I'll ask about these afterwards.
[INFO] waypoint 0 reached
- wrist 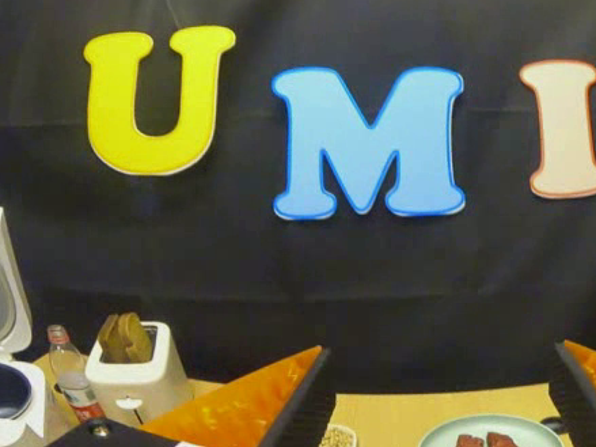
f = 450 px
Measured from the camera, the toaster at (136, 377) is 530 mm away.
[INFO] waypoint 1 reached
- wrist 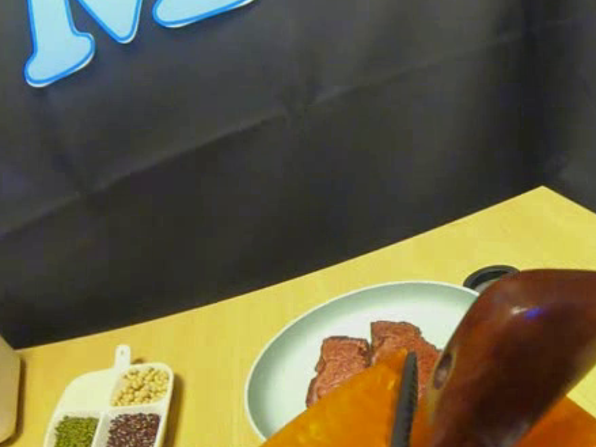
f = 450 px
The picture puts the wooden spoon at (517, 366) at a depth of 60 mm.
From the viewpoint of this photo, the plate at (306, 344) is 356 mm away.
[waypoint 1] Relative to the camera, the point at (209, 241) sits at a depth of 577 mm.
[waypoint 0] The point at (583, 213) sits 699 mm from the camera.
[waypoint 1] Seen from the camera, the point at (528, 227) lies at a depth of 404 mm.
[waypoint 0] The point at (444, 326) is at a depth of 765 mm.
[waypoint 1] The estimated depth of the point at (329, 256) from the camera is 591 mm.
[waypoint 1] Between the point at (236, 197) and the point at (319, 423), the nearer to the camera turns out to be the point at (319, 423).
